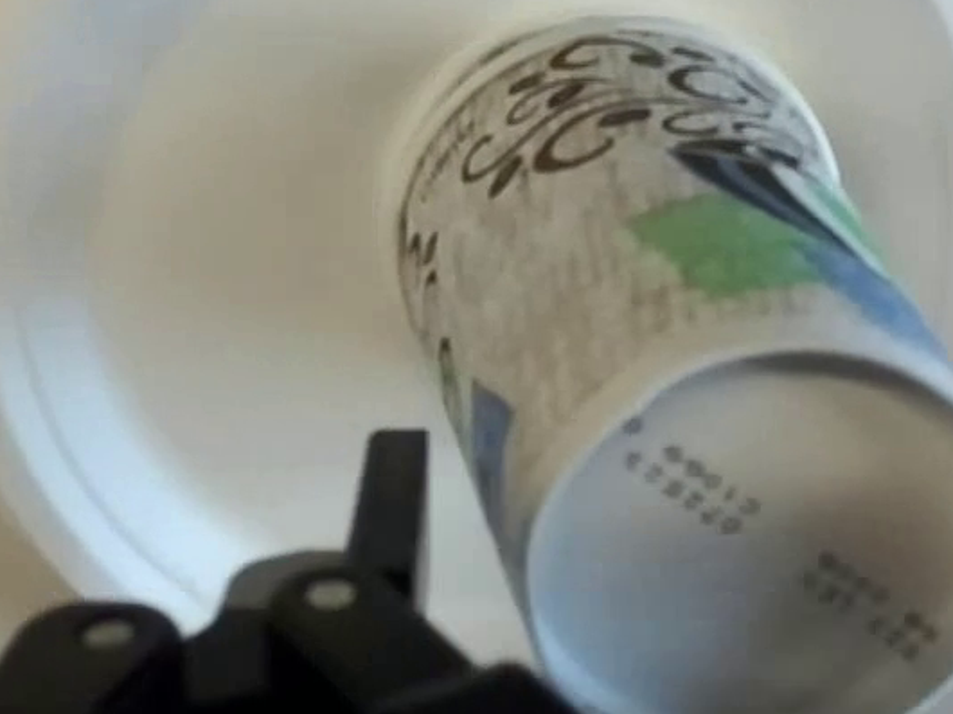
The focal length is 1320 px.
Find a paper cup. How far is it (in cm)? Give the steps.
Position in the image: (741, 470)
Opposite edges: (474, 475), (906, 298)
Size in pixels = √((906 - 474)² + (475 - 298)²) = 467 px
Actual size ≈ 5.9 cm
Depth = focal length · actual size / size in pixels = 1320 · 5.9 / 467 = 16.7 cm
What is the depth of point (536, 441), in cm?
15.9
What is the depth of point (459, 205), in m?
0.22
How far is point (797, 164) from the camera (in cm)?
19.6
